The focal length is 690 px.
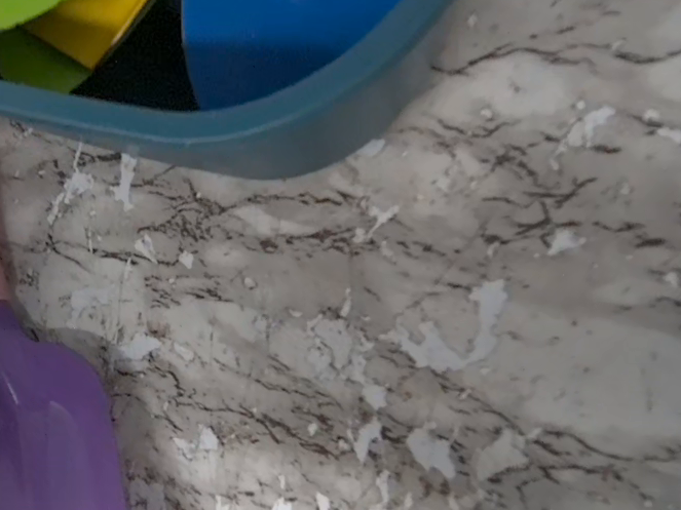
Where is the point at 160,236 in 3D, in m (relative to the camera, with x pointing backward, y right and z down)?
(-0.196, -0.052, -0.005)

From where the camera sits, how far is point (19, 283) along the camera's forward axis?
0.199 m

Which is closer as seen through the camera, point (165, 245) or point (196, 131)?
point (196, 131)

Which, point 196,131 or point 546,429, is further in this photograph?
point 546,429

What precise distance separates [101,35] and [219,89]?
3.5 centimetres

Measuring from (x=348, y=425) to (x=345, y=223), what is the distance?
0.160ft

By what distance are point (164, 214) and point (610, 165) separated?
10.9 centimetres

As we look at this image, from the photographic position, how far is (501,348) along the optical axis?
0.595 ft

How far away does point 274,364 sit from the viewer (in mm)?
186

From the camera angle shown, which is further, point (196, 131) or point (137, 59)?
point (137, 59)

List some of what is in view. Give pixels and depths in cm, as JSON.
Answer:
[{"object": "storage box", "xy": [214, 134], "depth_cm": 12.6}]

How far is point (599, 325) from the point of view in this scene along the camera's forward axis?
18.0 centimetres

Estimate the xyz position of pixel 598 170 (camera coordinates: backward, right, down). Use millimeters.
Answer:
(-187, 55, -16)

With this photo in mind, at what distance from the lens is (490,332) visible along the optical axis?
0.182 metres

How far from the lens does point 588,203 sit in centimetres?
18.6

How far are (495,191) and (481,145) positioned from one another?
0.037 ft

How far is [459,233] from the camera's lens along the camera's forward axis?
0.614ft

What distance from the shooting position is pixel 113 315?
0.635 ft
